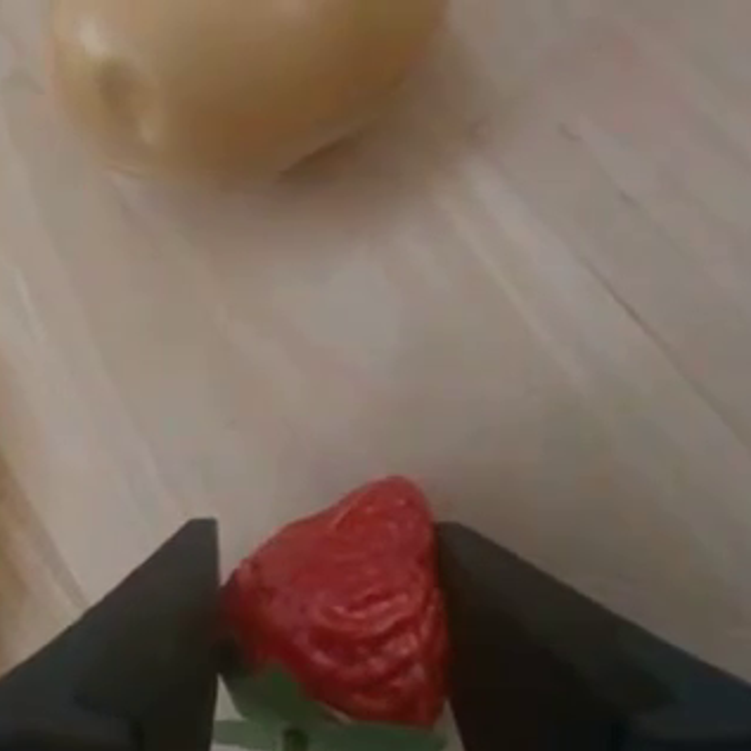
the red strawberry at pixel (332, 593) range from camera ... 8.6 cm
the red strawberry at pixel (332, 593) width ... 2.4 cm
